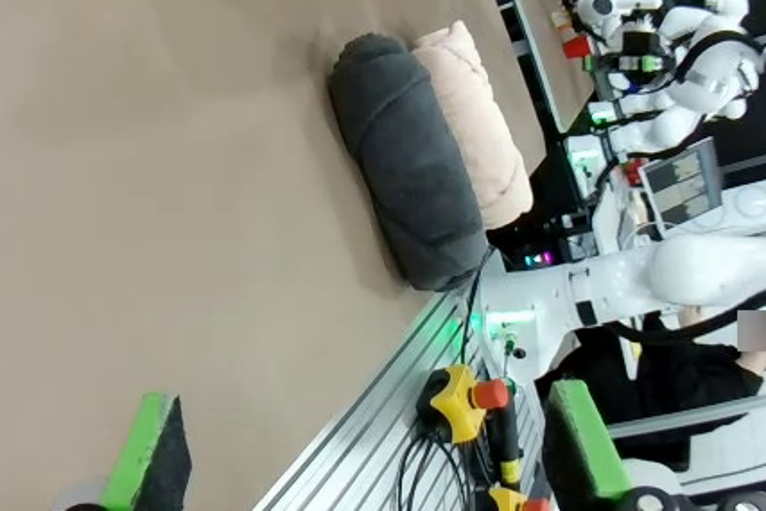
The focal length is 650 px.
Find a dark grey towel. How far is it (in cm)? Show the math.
Position in the image: (395, 131)
Edge pixels: (366, 179), (454, 143)
Size in the image = √((454 − 366)² + (179 − 143)²) = 95 px
Real size ≈ 7.5 cm
Distance = focal length × real size ÷ size in the image = 650 × 7.5 ÷ 95 = 51.3 cm
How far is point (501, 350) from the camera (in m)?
1.019
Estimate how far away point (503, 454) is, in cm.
92.1
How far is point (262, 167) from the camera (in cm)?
41.1
